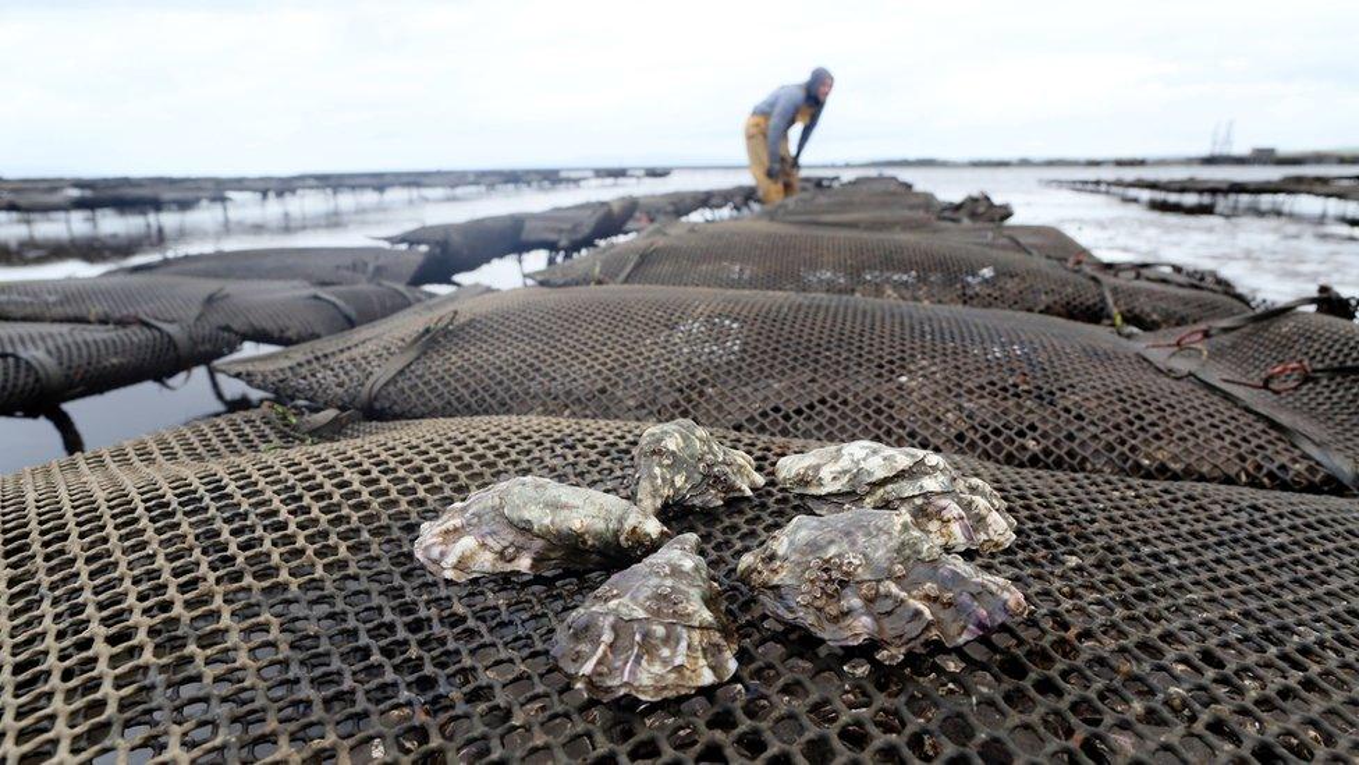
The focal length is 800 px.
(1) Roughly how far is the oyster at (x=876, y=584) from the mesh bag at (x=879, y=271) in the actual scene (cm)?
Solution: 59.3
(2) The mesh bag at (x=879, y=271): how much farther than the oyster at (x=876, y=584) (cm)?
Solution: 54.3
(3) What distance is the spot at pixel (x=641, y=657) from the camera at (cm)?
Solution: 29.8
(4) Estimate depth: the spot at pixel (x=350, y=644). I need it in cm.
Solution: 32.0
